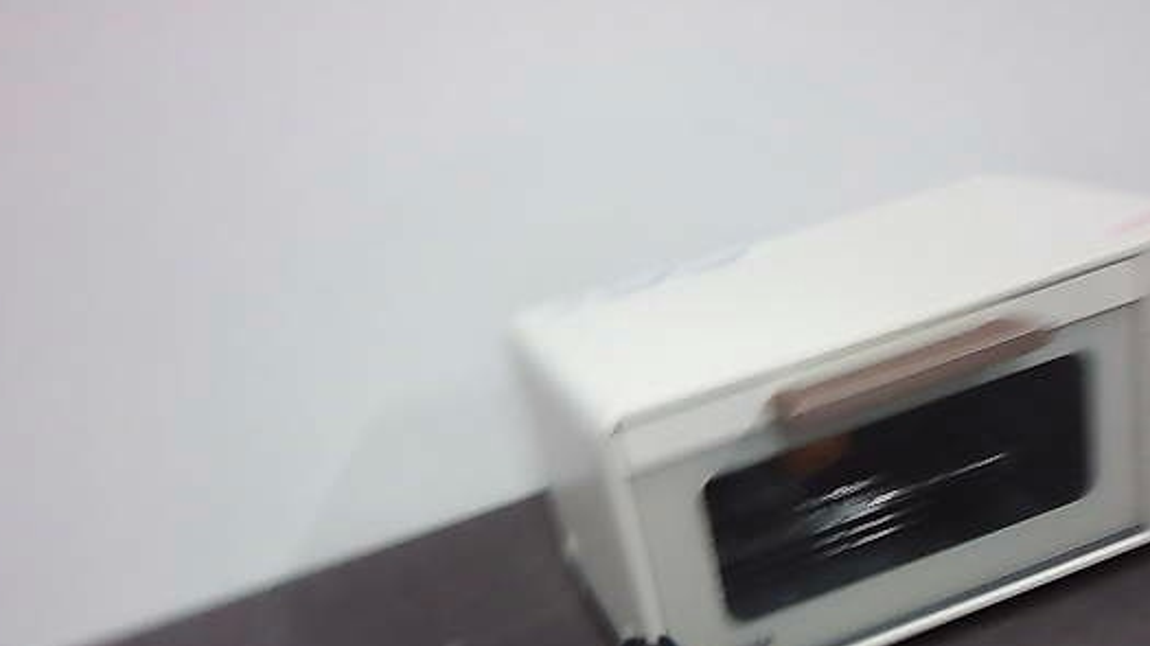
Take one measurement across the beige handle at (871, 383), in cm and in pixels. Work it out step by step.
True size ≈ 14.2 cm
Endpoints: (775, 416), (1043, 326)
Size in pixels = √((1043 - 775)² + (416 - 326)²) = 283 px
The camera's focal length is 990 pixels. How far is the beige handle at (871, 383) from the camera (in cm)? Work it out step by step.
Distance = focal length · true size / size in pixels = 990 · 14.2 / 283 = 49.7 cm
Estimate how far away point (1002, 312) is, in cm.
48.1
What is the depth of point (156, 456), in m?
0.713
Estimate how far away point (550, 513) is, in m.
0.782
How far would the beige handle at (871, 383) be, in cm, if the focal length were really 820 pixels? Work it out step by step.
Distance = focal length · true size / size in pixels = 820 · 14.2 / 283 = 41.1 cm
